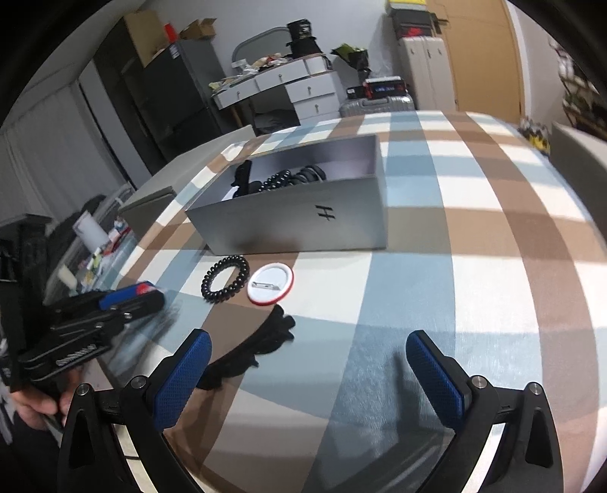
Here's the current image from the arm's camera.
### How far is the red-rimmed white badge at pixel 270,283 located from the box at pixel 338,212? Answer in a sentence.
The red-rimmed white badge at pixel 270,283 and the box at pixel 338,212 sit about 3.0 inches from each other.

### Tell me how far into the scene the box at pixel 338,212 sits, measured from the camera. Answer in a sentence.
The distance between the lens and the box at pixel 338,212 is 6.5 inches.

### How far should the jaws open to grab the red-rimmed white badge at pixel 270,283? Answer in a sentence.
The estimated width of the red-rimmed white badge at pixel 270,283 is 1.7 inches.

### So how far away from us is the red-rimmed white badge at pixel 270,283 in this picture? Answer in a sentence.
The red-rimmed white badge at pixel 270,283 appears at a camera distance of 7.4 inches.

